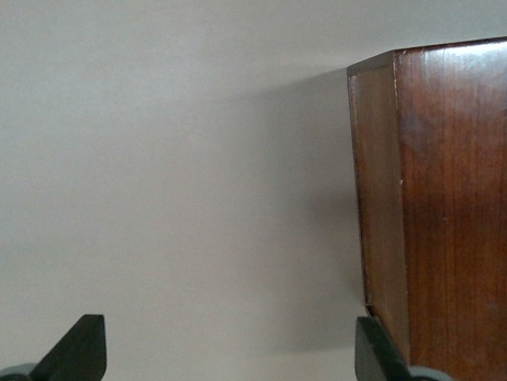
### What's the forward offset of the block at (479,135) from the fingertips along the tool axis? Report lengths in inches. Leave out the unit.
8.2

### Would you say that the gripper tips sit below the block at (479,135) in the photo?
Yes.

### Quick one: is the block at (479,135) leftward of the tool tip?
No.

